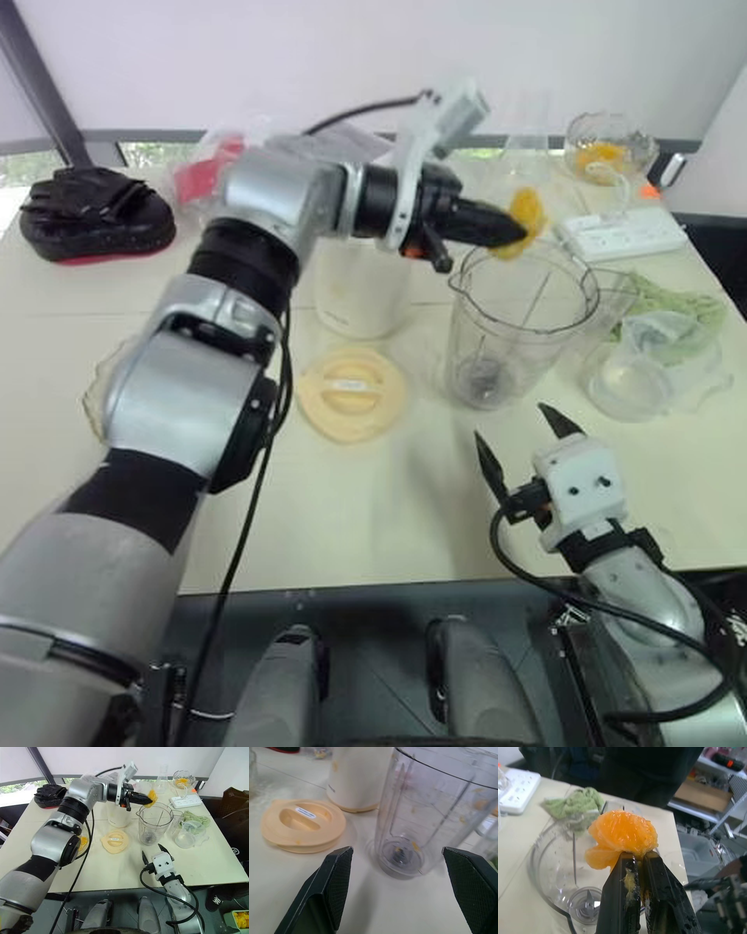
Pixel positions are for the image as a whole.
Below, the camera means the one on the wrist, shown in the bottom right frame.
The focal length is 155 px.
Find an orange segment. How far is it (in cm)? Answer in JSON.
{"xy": [621, 838], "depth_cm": 8.9}
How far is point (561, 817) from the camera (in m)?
0.396
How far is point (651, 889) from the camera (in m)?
0.062
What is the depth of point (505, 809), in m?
0.369
